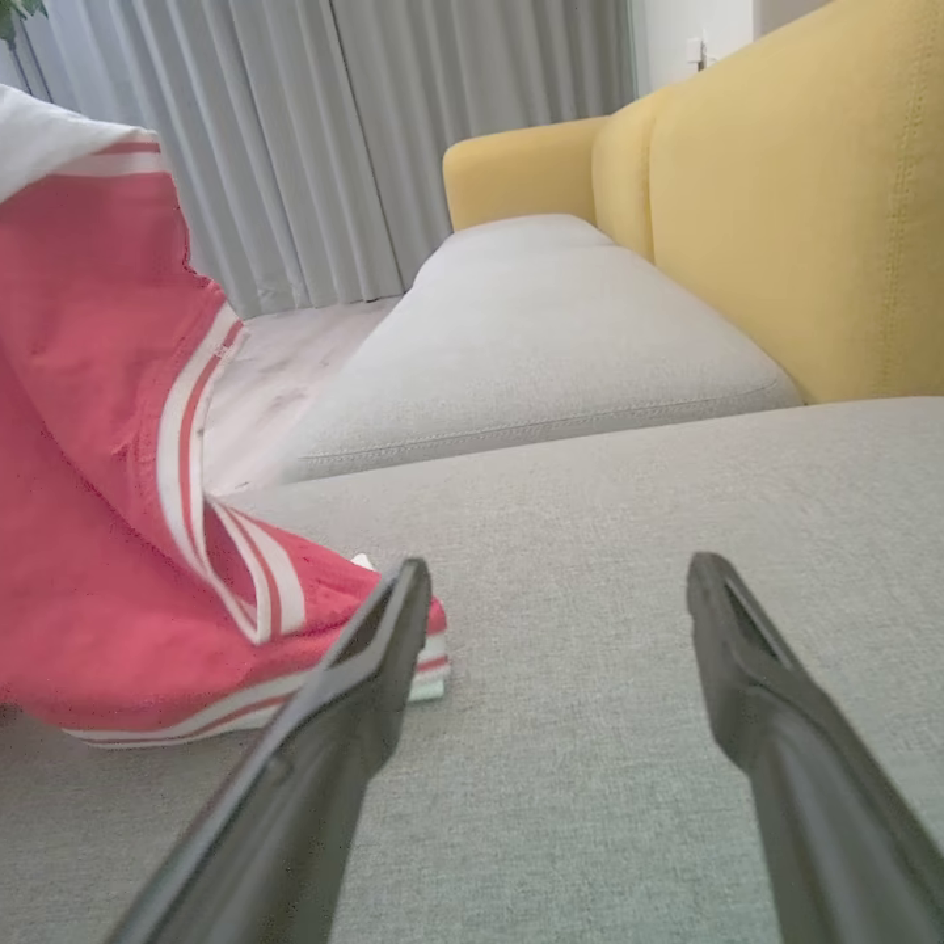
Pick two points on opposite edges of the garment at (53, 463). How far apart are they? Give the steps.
Actual span ≈ 20.4 cm
Edge pixels: (40, 717), (69, 160)
Span in the image = sqrt((69 - 40)^2 + (717 - 160)^2) = 558 px
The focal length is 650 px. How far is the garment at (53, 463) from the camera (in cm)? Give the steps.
Depth = focal length * actual span / span in the image = 650 * 20.4 / 558 = 23.8 cm
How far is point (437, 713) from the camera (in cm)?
24.0
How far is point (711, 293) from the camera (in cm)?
105.1
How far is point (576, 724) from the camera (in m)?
0.23
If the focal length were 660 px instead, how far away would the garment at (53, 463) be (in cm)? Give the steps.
Depth = focal length * actual span / span in the image = 660 * 20.4 / 558 = 24.1 cm
